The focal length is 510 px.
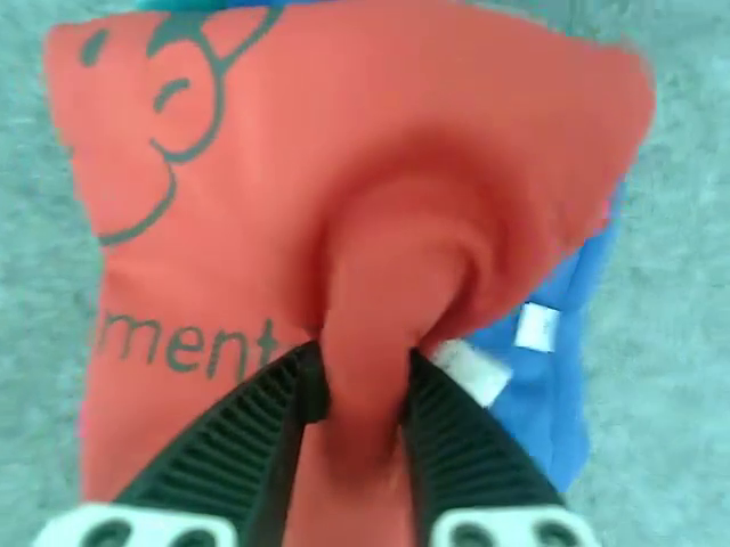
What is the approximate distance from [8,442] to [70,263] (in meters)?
0.075

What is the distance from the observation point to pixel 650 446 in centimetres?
23.8

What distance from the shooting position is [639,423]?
23.4 cm

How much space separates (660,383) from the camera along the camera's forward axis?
0.761 feet

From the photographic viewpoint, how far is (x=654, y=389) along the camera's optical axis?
23.2 cm

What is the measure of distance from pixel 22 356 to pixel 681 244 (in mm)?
266

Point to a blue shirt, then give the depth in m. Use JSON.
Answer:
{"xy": [569, 375], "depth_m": 0.205}

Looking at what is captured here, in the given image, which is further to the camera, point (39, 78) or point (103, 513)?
point (39, 78)

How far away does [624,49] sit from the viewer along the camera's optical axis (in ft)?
0.655

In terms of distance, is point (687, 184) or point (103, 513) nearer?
point (103, 513)

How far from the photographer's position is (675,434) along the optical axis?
9.39 inches

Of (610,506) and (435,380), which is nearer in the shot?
(435,380)

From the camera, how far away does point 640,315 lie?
224 mm

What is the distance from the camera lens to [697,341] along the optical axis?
230 millimetres

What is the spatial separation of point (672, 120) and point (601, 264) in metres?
0.064

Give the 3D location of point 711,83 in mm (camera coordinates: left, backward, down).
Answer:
(-135, -208, -77)

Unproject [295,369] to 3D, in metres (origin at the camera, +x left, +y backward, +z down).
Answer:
(0.019, -0.121, 0.023)

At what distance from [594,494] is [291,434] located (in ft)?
0.626
